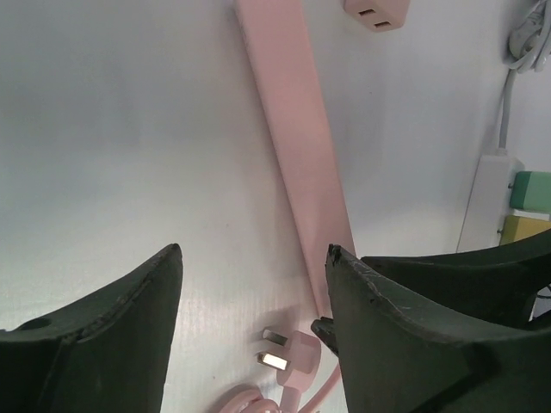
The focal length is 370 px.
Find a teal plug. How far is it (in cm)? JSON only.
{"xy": [543, 189], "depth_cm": 37.2}
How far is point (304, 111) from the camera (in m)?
0.203
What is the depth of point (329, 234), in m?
0.231
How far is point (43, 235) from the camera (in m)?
0.160
